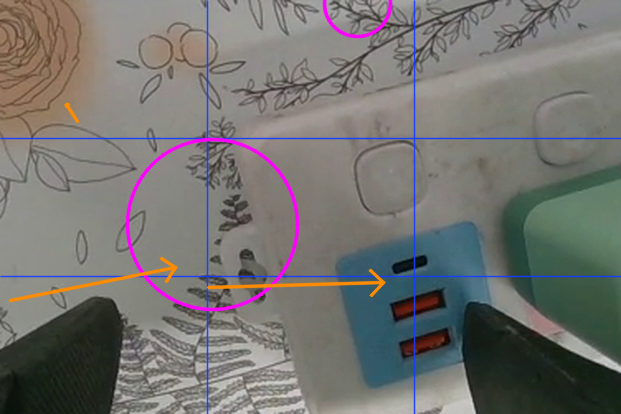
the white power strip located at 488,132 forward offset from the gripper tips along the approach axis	1.1 inches
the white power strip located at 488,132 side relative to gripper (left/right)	right
